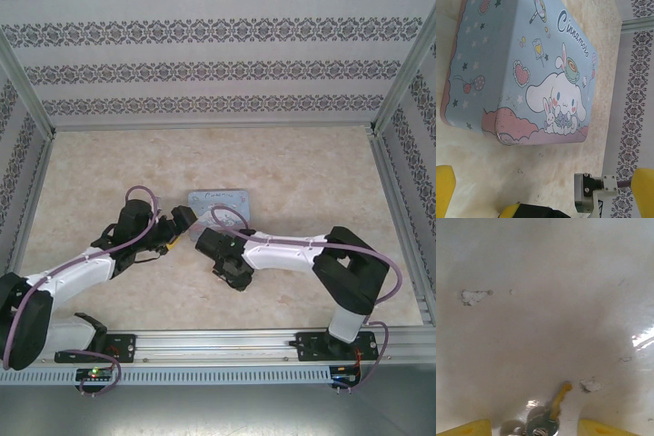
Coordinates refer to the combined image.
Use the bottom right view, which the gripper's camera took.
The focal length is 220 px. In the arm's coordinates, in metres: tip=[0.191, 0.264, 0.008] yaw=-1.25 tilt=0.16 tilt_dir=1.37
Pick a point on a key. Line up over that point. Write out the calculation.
Key: at (547, 420)
Where the gripper would land: (534, 429)
Offset right in the picture ≈ 0.005 m
Offset up in the picture ≈ 0.005 m
Picture right, in the arm's axes = (cos(yaw), sin(yaw)) = (cos(-1.25), sin(-1.25)) = (0.315, -0.949)
Picture up, in the arm's axes = (-sin(yaw), cos(yaw)) = (0.949, 0.315)
Move = offset right · picture right + offset up · picture up = 0.005 · (0.315, -0.949) + 0.005 · (0.949, 0.315) = (0.006, -0.003) m
New position = tip + move = (0.191, 0.264) + (0.006, -0.003) = (0.197, 0.261) m
Length of the move = √(0.006² + (-0.003)²) = 0.007 m
Lined up before the move (within 0.02 m)? 0.007 < 0.02, so yes
